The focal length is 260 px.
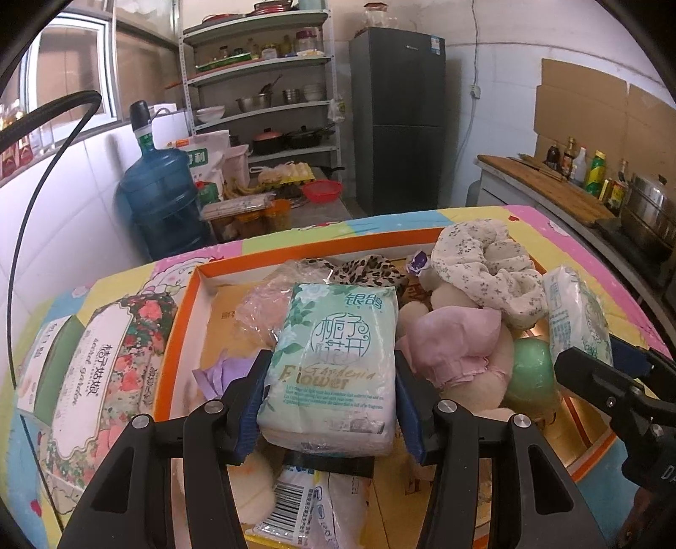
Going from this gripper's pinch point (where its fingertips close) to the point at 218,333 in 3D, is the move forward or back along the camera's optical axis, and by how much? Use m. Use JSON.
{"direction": "forward", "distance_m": 0.058}

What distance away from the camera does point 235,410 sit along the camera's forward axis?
76mm

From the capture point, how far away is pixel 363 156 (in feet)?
5.709

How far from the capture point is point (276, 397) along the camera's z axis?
0.294 feet

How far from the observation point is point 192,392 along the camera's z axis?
147 millimetres

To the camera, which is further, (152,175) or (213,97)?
(213,97)

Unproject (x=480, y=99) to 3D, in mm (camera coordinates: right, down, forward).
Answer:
(993, -1281, 1196)

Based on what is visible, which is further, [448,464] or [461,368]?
[461,368]

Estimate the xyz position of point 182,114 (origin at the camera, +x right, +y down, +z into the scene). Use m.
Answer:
(-0.965, -1.116, 1.178)

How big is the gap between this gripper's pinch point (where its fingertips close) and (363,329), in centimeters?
3.2

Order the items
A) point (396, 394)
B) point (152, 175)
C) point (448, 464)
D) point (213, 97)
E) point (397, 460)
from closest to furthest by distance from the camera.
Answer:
point (448, 464) < point (396, 394) < point (397, 460) < point (152, 175) < point (213, 97)

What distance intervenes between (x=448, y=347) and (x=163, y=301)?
0.579 ft

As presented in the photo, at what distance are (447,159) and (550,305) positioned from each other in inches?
85.50

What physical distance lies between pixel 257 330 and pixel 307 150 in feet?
5.967

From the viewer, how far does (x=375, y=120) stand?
1403mm

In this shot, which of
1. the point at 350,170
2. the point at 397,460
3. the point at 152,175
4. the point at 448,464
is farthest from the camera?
the point at 350,170

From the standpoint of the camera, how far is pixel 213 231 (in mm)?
870

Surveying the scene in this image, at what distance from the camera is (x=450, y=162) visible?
1.781m

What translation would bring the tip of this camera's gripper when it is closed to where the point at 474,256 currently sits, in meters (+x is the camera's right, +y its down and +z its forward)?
(0.083, -0.054, 0.006)

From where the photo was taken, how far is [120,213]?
2.066 feet

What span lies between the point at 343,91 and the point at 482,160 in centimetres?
137.5

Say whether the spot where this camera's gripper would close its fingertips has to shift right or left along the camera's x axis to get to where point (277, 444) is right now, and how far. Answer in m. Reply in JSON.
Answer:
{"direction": "left", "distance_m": 0.022}

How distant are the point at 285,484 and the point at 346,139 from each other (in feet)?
7.210

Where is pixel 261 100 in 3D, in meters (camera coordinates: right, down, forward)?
(-0.496, -1.308, 1.414)

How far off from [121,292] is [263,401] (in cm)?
28.6

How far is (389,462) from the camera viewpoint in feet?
0.375

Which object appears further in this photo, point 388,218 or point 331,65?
point 331,65
